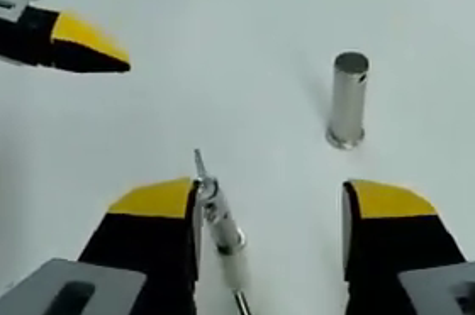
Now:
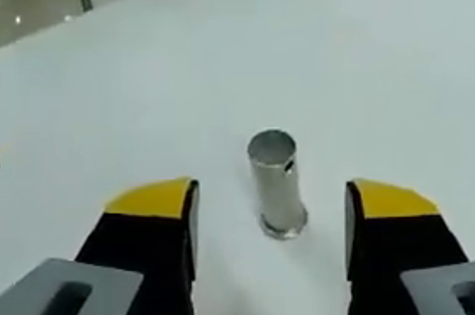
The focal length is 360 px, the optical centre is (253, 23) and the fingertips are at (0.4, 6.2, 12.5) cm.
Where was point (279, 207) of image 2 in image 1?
[345, 117]
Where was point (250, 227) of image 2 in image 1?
[316, 136]
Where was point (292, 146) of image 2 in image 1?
[366, 65]
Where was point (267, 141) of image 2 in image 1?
[349, 58]
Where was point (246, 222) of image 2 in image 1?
[314, 131]
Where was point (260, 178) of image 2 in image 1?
[336, 85]
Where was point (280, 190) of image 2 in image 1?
[350, 100]
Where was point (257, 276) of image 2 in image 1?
[315, 188]
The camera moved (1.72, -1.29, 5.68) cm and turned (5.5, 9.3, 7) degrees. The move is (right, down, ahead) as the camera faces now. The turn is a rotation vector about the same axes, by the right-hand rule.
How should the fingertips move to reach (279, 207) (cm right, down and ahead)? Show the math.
Same point in image 1: (345, 117)
Lens distortion: too large to triangulate
Estimated depth ≈ 14.3 cm
Right of the camera ≈ 1.1 cm
Down from the camera ≈ 8.1 cm
From the fingertips = (right, down, depth) - fingertips = (1.1, 8.1, 14.3) - (0.4, 6.2, 12.5) = (0.7, 1.9, 1.8) cm
Between the fingers? no
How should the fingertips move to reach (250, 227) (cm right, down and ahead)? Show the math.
Same point in image 1: (316, 136)
Lens distortion: too large to triangulate
Estimated depth ≈ 16.6 cm
Right of the camera ≈ -0.2 cm
Down from the camera ≈ 10.7 cm
From the fingertips = (right, down, depth) - fingertips = (-0.2, 10.7, 16.6) - (0.4, 6.2, 12.5) = (-0.6, 4.5, 4.1) cm
Between the fingers? no
